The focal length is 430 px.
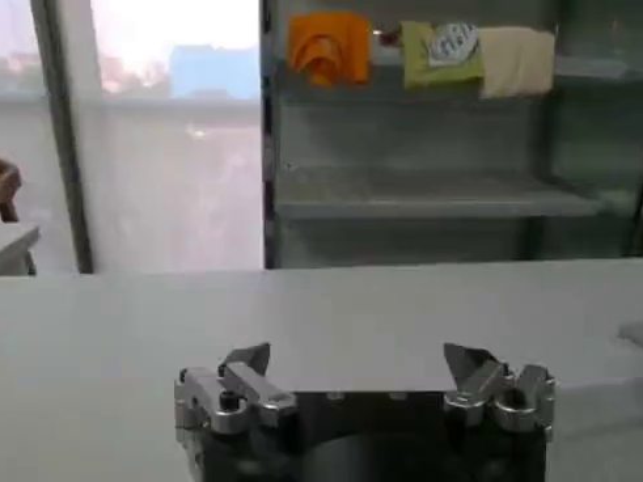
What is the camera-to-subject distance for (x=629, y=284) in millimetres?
519

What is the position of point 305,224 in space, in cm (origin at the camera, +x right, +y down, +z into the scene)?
(-5.2, -5.5, 145.9)

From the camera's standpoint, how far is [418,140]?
1.440 m

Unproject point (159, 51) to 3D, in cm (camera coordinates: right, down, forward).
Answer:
(-54.9, -64.1, 147.8)

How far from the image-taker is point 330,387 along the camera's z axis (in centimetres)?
32.9

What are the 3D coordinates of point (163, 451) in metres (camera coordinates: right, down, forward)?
(-0.099, 0.132, 0.270)

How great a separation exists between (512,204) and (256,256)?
985mm

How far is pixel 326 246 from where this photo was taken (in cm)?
149.2

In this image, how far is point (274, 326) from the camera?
16.10 inches

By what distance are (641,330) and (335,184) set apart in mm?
917

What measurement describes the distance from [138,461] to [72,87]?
1.580 m

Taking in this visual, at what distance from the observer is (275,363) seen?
0.357 metres

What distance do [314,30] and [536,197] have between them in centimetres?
74.7

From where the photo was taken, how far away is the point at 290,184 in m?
1.235

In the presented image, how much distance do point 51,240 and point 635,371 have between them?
184.3cm

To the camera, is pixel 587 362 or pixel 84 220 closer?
pixel 587 362

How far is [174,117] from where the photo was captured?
1547mm

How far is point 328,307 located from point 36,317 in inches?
11.07

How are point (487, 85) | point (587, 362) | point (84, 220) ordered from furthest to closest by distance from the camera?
point (84, 220) > point (487, 85) > point (587, 362)

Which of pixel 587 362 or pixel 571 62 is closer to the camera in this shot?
pixel 587 362

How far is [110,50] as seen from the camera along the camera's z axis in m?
1.467

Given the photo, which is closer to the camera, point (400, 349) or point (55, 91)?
point (400, 349)

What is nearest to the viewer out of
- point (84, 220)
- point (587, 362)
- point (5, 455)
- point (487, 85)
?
point (5, 455)
